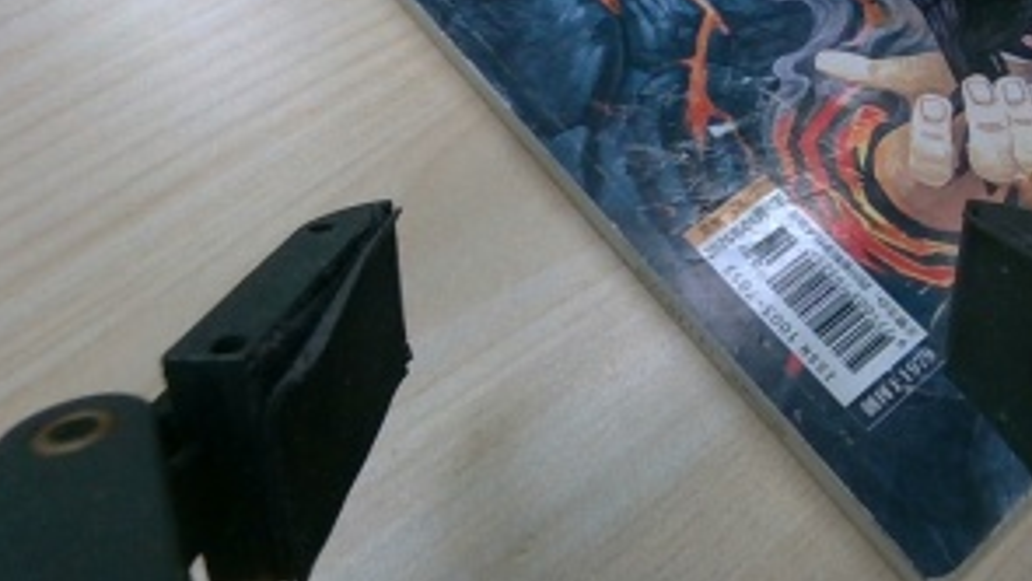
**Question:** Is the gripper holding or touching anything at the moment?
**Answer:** No, its open jaws don't appear to be holding anything.

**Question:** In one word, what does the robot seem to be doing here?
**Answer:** Reaching

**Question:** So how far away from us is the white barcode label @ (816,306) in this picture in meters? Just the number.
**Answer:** 0.128

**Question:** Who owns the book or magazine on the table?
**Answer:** Can't tell from the photo.

